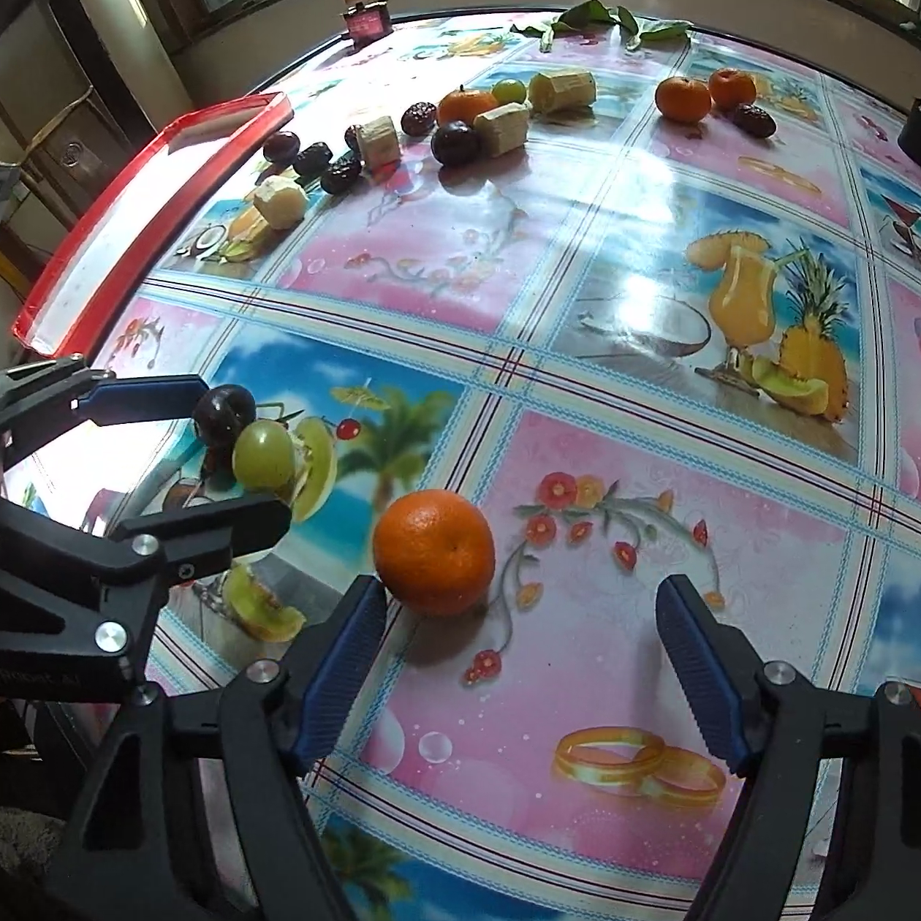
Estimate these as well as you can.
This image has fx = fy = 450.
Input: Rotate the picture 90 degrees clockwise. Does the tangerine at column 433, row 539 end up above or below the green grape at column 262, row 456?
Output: below
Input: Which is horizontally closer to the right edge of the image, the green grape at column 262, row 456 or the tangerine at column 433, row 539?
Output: the tangerine
